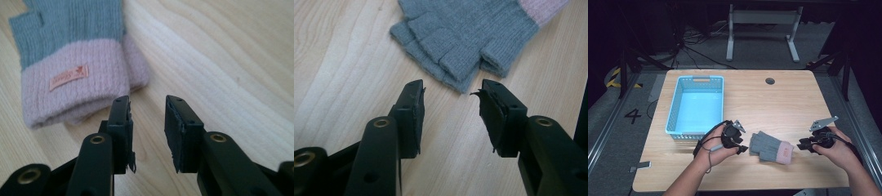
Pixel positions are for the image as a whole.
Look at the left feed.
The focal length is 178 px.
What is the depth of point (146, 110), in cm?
15.1
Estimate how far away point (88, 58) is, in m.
0.135
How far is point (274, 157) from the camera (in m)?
0.132
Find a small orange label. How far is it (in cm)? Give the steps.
Pixel: (69, 77)
Opposite edges: (49, 84), (88, 69)
Span in pixels = √((88 − 49)² + (84 − 69)²) = 42 px
Physical span ≈ 3.1 cm
Depth = focal length × physical span / span in pixels = 178 × 3.1 / 42 = 13.1 cm
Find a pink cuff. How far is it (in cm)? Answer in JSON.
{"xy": [78, 87], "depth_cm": 12.5}
